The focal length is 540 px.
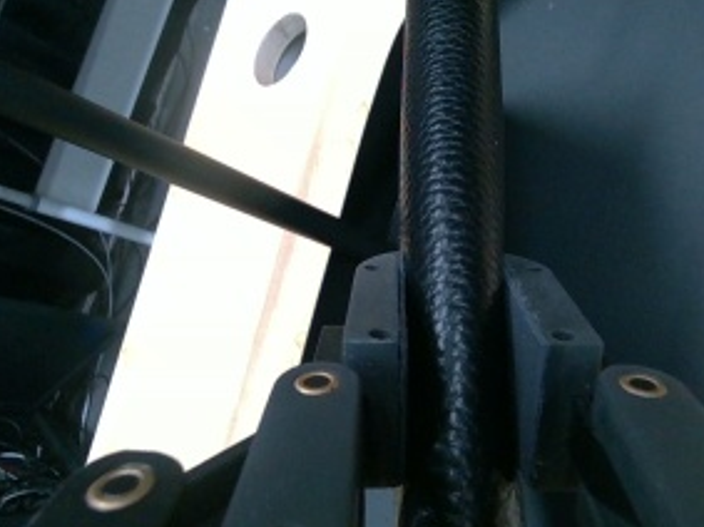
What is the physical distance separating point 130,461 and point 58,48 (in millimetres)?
1681

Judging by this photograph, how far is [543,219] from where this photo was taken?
19.4 cm

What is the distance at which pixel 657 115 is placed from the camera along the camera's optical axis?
172mm

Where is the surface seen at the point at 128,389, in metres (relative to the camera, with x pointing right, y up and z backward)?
(-0.145, -0.082, -0.362)

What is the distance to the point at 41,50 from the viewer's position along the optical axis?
1.439m

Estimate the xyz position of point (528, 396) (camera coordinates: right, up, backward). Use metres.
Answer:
(0.027, -0.020, -0.080)

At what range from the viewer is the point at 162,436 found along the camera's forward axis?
323mm

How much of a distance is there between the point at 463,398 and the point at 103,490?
0.052 metres

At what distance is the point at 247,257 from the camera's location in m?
0.309

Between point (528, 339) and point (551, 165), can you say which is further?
point (551, 165)

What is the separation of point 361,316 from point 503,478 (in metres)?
0.034

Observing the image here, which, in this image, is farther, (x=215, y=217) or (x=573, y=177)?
(x=215, y=217)

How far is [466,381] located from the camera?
0.087 m

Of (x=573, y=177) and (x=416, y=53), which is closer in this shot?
(x=416, y=53)

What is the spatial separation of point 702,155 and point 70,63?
5.417 feet

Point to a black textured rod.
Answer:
(453, 195)

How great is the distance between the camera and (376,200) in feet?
0.721

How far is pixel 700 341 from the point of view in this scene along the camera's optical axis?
149 millimetres
